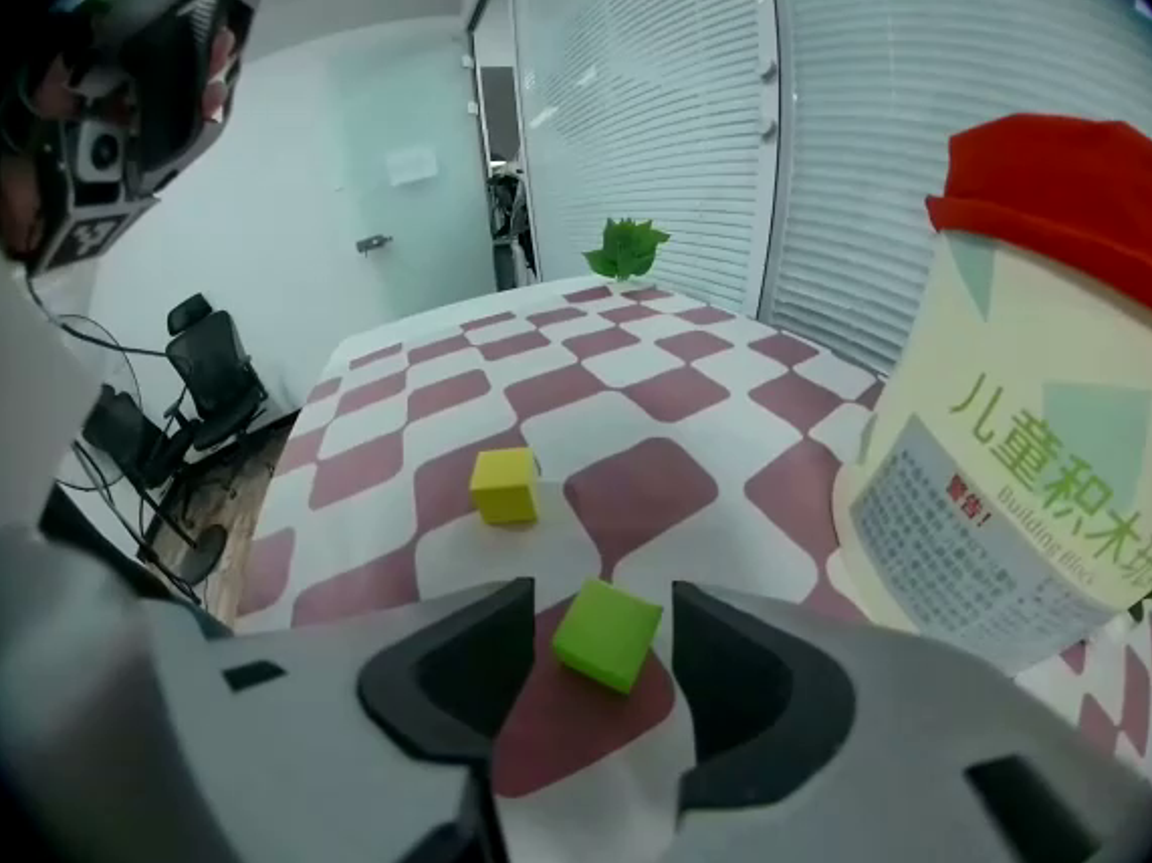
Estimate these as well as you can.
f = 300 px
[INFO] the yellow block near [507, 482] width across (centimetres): 3.4
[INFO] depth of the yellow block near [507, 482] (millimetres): 152
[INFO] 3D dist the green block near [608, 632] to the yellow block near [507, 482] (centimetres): 8.7
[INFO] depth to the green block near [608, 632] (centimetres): 9.7
